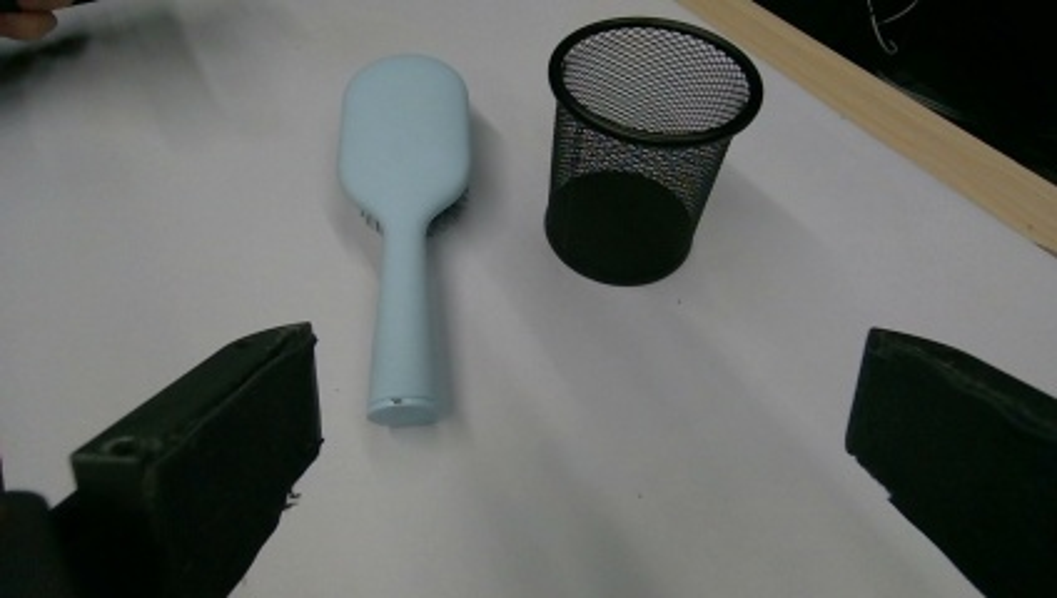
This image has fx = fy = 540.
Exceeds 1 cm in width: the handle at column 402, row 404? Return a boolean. true
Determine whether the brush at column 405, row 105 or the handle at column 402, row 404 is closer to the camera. the handle
